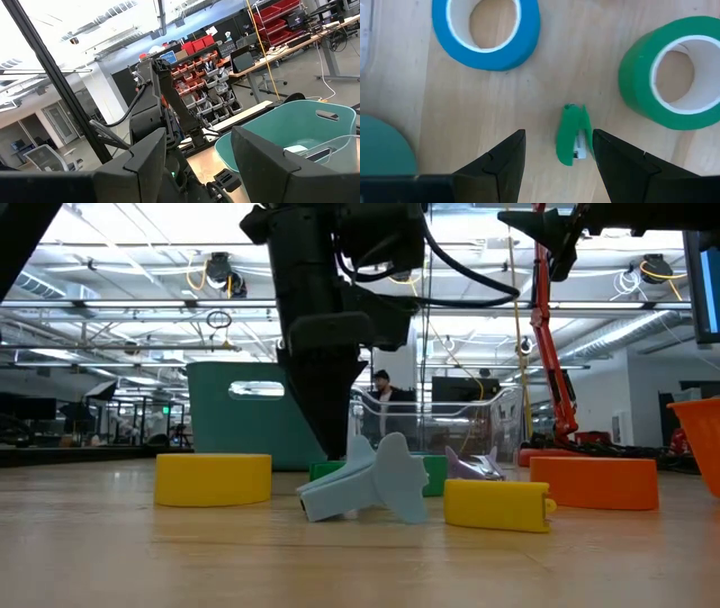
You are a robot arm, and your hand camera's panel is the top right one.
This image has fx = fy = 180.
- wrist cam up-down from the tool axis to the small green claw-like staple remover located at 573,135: 3 millimetres down.
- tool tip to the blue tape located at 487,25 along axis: 41 millimetres.
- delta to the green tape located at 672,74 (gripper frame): 78 millimetres right; 32 millimetres up; 25 millimetres forward.
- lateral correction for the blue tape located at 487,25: Left.
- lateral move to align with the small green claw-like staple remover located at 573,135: 10 millimetres right.
